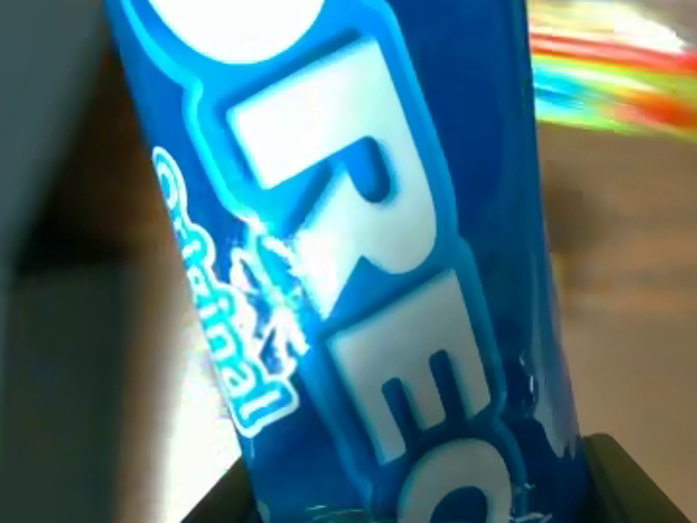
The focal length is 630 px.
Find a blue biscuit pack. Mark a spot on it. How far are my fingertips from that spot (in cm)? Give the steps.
Where the fingertips would meet: at (421, 487), depth ≈ 9.5 cm
Blue biscuit pack: at (319, 29), depth ≈ 5.9 cm
Forward = object depth - fingertip depth = 5.9 - 9.5 = -3.6 cm
Right of the fingertips ≈ -1.0 cm
Down from the fingertips ≈ -5.6 cm
Total distance = √(forward² + right² + down²) = √((-3.6)² + (-1.0)² + (-5.6)²) = 6.7 cm
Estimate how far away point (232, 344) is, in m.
0.065
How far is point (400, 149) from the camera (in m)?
0.061
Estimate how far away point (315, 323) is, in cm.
6.3
